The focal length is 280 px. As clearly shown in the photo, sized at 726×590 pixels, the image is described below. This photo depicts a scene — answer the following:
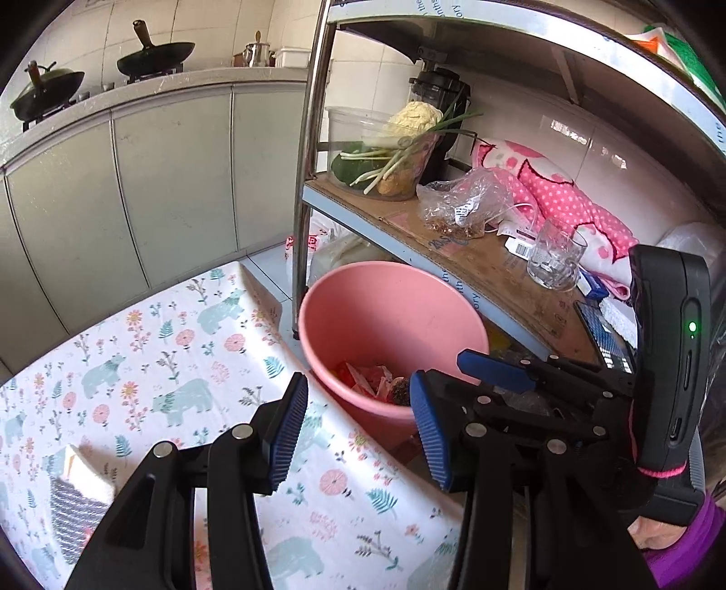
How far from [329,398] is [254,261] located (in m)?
1.022

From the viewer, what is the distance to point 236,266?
332 millimetres

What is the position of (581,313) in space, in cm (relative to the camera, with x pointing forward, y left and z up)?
(33.6, -34.3, -0.8)

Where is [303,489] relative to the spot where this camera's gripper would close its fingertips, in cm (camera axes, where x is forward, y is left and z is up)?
(5.0, 4.4, -10.5)

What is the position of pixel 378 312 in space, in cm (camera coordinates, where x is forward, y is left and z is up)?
(42.5, -2.7, -0.5)

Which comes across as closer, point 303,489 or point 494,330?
point 303,489

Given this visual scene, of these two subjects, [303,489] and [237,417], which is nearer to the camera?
[303,489]

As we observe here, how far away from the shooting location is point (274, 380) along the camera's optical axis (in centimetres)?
24.6

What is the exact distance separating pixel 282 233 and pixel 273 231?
55 millimetres

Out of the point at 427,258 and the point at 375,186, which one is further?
the point at 375,186

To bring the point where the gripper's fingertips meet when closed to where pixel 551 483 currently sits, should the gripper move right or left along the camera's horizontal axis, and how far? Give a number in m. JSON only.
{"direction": "right", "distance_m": 0.051}

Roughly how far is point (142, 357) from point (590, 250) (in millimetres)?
729

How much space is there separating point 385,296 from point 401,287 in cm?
2.8

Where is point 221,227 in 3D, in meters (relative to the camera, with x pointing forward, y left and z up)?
(0.922, 0.520, 0.303)

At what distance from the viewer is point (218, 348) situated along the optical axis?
0.848ft

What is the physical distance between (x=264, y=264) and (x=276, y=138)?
51.8cm

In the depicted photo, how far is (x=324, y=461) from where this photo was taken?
0.201 meters

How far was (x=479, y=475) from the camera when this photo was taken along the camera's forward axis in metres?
0.058

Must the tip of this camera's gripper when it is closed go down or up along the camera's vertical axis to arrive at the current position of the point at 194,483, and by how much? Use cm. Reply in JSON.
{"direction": "down", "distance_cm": 1.8}

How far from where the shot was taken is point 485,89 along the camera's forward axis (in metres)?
0.491

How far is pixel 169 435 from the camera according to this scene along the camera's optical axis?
184mm

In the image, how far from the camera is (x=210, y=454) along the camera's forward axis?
0.208ft

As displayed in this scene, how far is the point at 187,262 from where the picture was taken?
890 mm

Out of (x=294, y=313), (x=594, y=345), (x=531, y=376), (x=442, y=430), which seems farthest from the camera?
(x=294, y=313)

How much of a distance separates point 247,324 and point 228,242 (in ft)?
2.819

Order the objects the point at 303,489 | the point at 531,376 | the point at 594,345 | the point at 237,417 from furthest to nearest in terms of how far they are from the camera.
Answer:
1. the point at 594,345
2. the point at 237,417
3. the point at 303,489
4. the point at 531,376

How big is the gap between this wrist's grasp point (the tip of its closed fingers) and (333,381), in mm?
120
